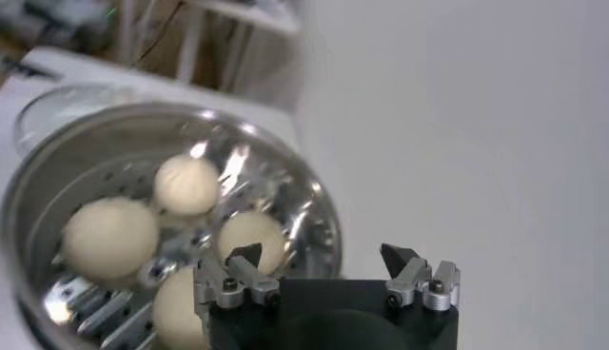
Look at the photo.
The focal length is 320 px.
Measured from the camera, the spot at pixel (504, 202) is 35.4 centimetres away.
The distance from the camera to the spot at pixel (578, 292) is 28.3 centimetres.
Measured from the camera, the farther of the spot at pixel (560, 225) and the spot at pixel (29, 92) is the spot at pixel (29, 92).
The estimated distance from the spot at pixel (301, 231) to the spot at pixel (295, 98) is 62.9 centimetres.
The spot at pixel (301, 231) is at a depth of 39.8 centimetres.
